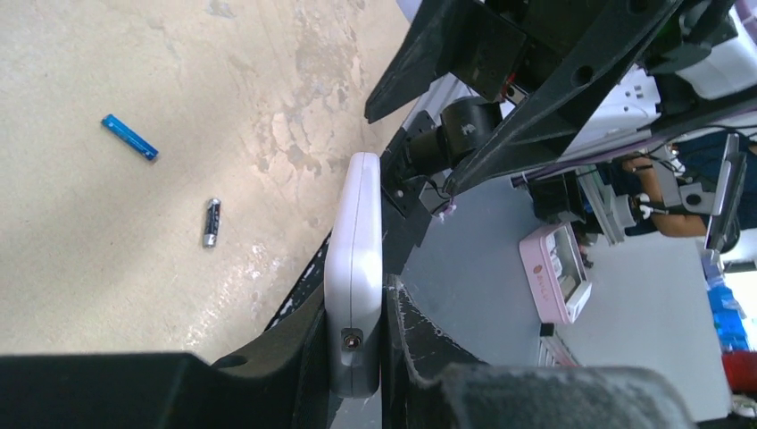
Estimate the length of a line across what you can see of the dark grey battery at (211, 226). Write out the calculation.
Actual size ≈ 4.3 cm
Edge pixels: (209, 246), (215, 198)
Size in pixels = √((215 - 209)² + (246 - 198)²) = 48 px
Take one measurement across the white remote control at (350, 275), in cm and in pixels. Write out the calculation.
Actual size ≈ 1.6 cm
Edge pixels: (324, 275), (382, 275)
Size in pixels = 382 - 324 = 58 px
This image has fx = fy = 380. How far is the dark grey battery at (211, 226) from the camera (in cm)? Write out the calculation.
Distance from the camera = focal length · actual size / size in pixels = 380 · 4.3 / 48 = 34.0 cm
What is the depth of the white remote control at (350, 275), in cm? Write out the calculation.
Distance from the camera = focal length · actual size / size in pixels = 380 · 1.6 / 58 = 10.5 cm
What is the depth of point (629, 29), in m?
0.16
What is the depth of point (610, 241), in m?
1.40
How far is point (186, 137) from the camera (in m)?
0.34
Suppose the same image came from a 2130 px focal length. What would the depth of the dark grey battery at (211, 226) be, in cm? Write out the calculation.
Distance from the camera = focal length · actual size / size in pixels = 2130 · 4.3 / 48 = 190.8 cm
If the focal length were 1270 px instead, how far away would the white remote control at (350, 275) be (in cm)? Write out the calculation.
Distance from the camera = focal length · actual size / size in pixels = 1270 · 1.6 / 58 = 35.0 cm
